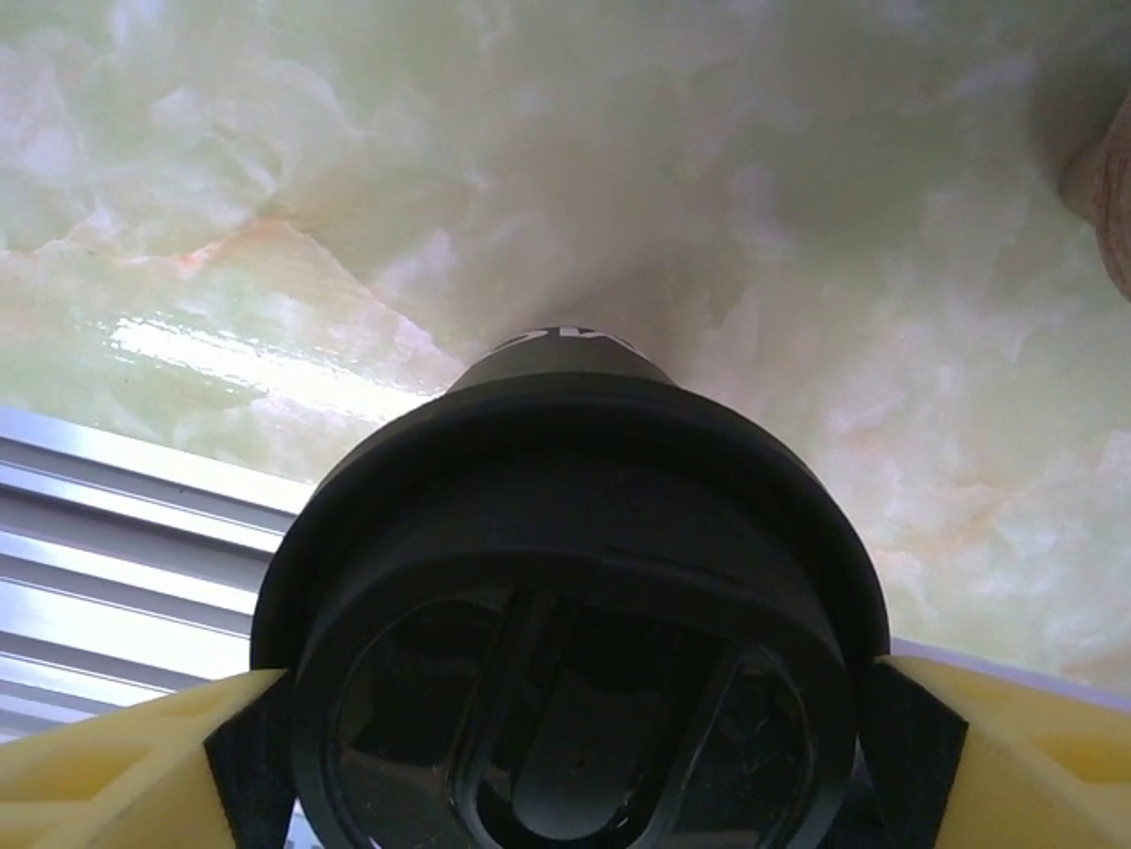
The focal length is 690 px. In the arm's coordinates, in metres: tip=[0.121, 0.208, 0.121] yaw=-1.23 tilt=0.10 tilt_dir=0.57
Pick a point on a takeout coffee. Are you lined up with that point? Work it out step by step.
Takeout coffee: pixel (566, 531)
Going straight down, the gripper lands at: (583, 695)
Gap right in the image ≈ -0.002 m
Gap up in the image ≈ 0.028 m
Image right, in the arm's axes = (cos(yaw), sin(yaw)) = (cos(-1.23), sin(-1.23)) = (0.334, -0.942)
Image up, in the arm's axes = (-sin(yaw), cos(yaw)) = (0.942, 0.334)
Move = gap right * image right + gap up * image up = -0.002 * (0.334, -0.942) + 0.028 * (0.942, 0.334) = (0.026, 0.011) m
New position = tip + move = (0.121, 0.208) + (0.026, 0.011) = (0.147, 0.219) m
Length of the move = sqrt(0.026^2 + 0.011^2) = 0.028 m
Lined up (within 0.02 m)? 0.028 >= 0.02, so no
